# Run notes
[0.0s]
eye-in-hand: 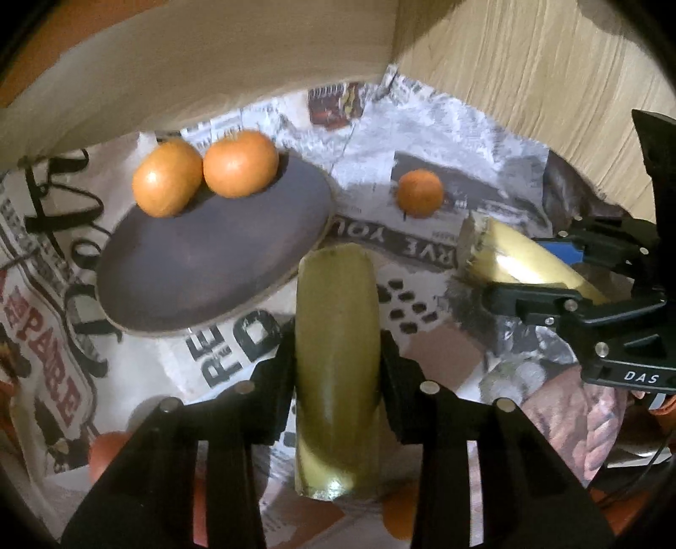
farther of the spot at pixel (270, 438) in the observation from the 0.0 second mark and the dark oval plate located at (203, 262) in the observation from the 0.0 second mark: The dark oval plate located at (203, 262) in the observation from the 0.0 second mark.
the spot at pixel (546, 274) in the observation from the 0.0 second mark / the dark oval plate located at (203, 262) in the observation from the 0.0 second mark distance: 21 centimetres.
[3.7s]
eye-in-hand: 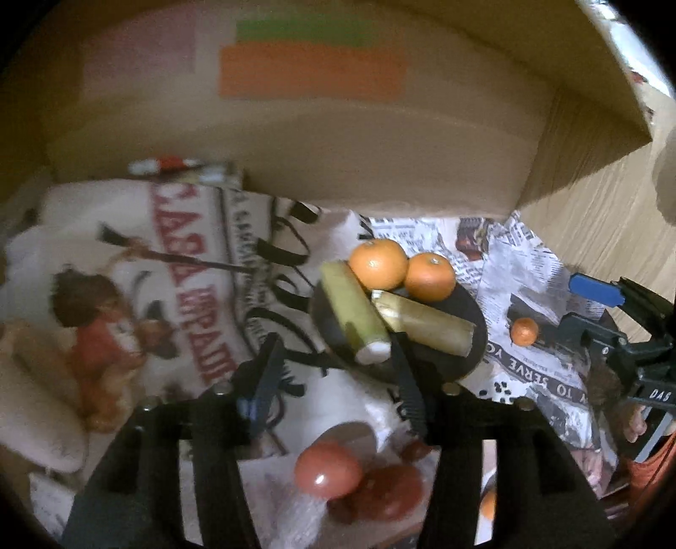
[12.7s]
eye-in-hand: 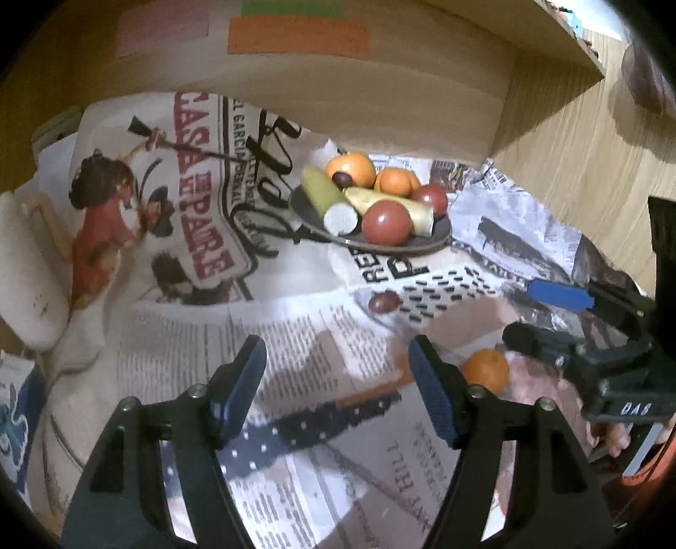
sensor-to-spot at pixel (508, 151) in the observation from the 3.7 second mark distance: 34 centimetres.
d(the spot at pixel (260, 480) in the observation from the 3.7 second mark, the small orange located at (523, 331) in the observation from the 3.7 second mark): 32 centimetres.
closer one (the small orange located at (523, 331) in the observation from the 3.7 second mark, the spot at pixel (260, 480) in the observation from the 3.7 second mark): The spot at pixel (260, 480) in the observation from the 3.7 second mark.
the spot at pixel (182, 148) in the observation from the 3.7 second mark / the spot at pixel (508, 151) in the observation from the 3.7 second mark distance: 48 centimetres.
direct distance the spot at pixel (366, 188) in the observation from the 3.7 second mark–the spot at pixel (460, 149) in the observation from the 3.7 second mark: 16 centimetres.
